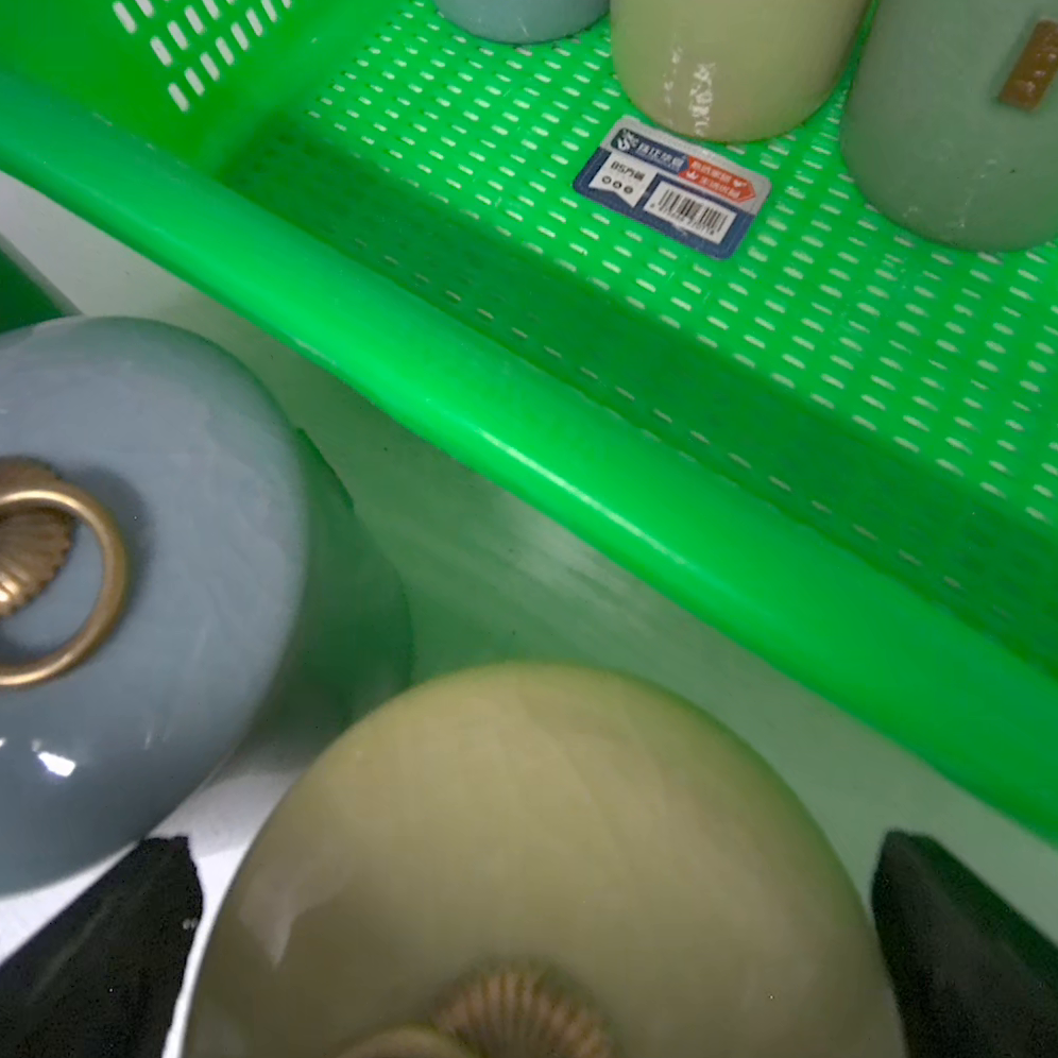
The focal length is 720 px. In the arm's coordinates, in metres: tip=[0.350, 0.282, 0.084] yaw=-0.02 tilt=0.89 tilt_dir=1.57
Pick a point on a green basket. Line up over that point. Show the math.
Green basket: pixel (500, 450)
Where the gripper would land: (532, 871)
Gap right in the image ≈ -0.004 m
Gap up in the image ≈ 0.045 m
Image right, in the arm's axes = (cos(yaw), sin(yaw)) = (cos(-0.02), sin(-0.02)) = (1.000, -0.020)
Image up, in the arm's axes = (-sin(yaw), cos(yaw)) = (0.020, 1.000)
Move = gap right * image right + gap up * image up = -0.004 * (1.000, -0.020) + 0.045 * (0.020, 1.000) = (-0.003, 0.045) m
Goal = tip + move = (0.350, 0.282) + (-0.003, 0.045) = (0.347, 0.327) m
Distance to move = sqrt((-0.003)^2 + 0.045^2) = 0.045 m
Lined up already (within 0.02 m)? 0.045 >= 0.02, so no
